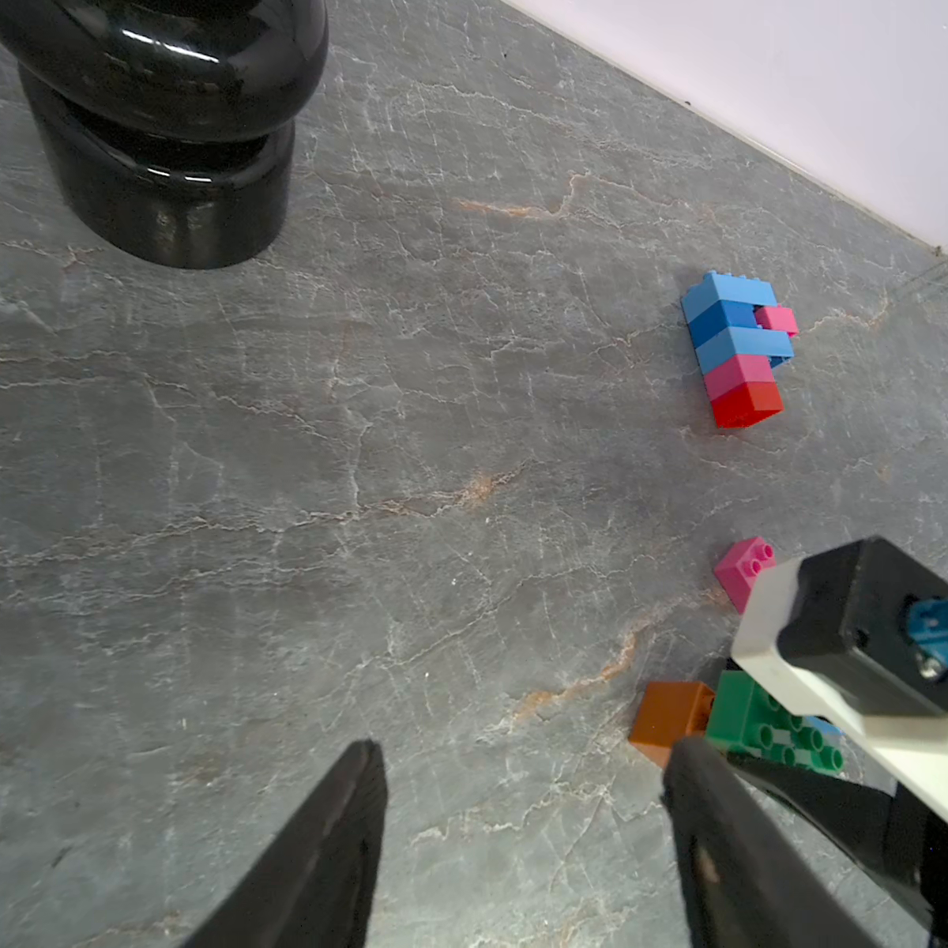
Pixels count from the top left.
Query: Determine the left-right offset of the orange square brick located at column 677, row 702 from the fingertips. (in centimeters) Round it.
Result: Around 8 centimeters right.
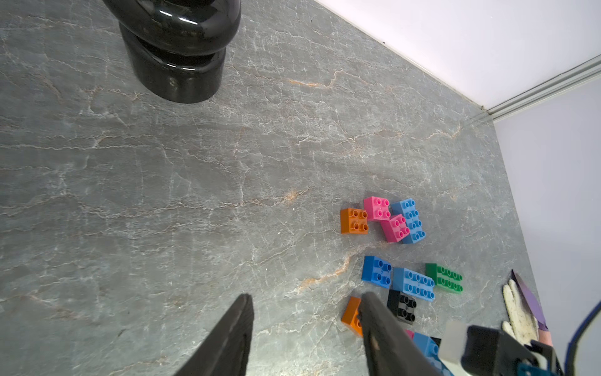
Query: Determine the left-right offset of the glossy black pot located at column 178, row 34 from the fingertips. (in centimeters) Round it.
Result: Around 10 centimeters left.
